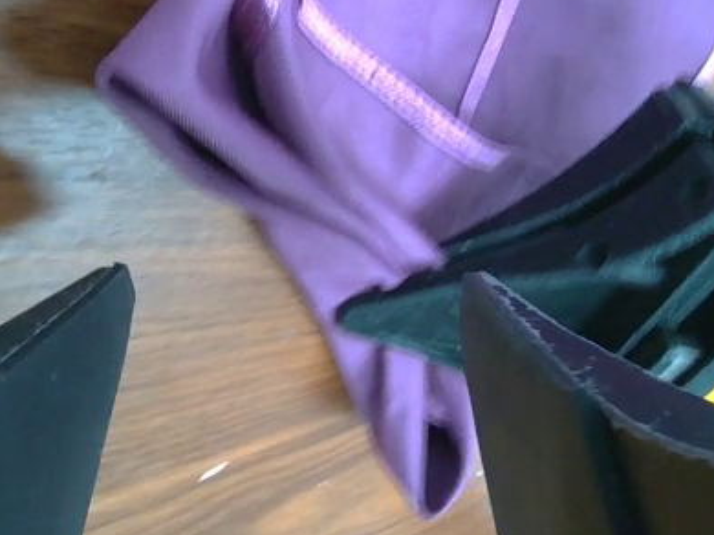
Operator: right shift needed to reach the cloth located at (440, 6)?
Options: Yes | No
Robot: Yes
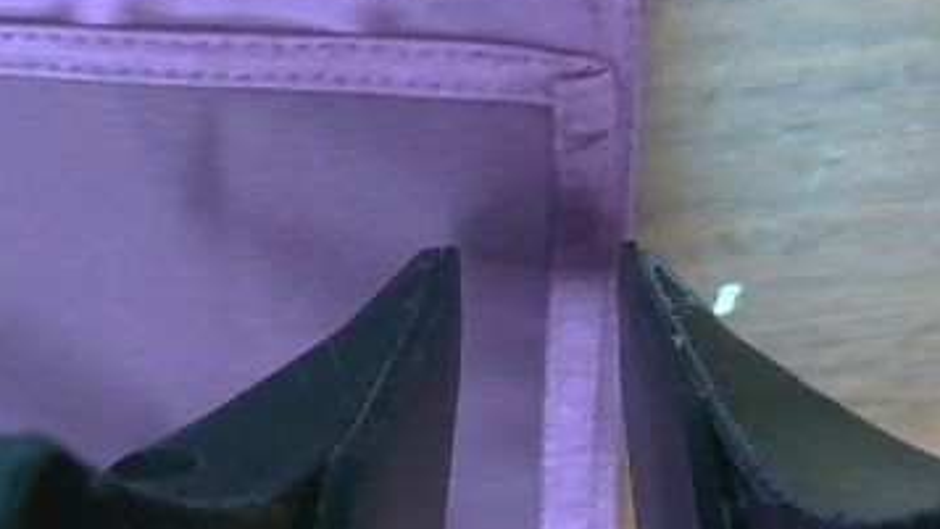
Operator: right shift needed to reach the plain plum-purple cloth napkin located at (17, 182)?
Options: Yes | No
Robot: No
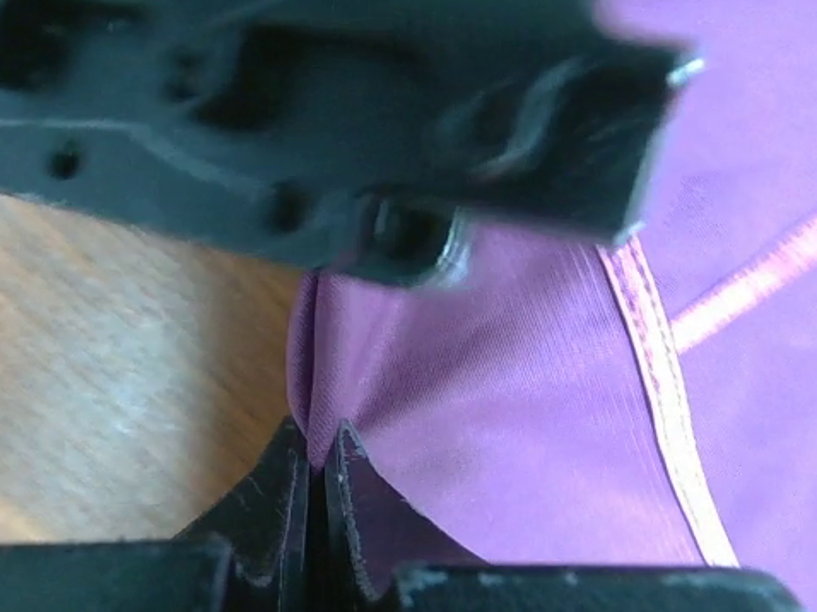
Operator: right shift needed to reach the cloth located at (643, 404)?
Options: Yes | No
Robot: Yes
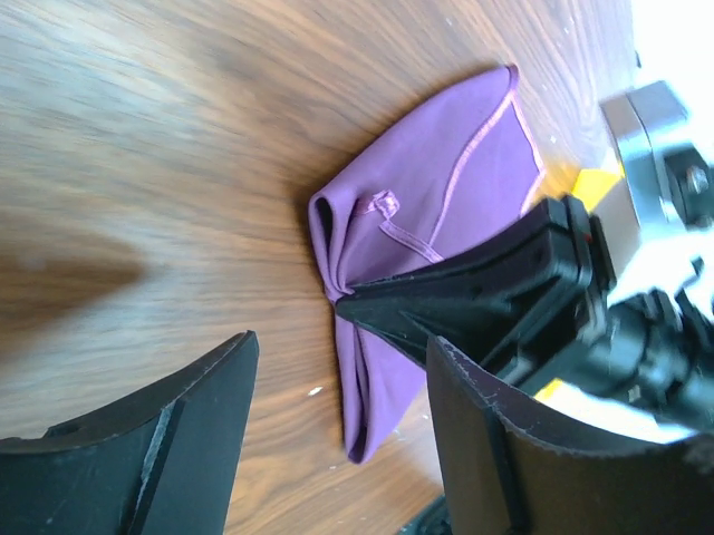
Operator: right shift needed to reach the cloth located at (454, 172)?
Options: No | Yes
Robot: Yes
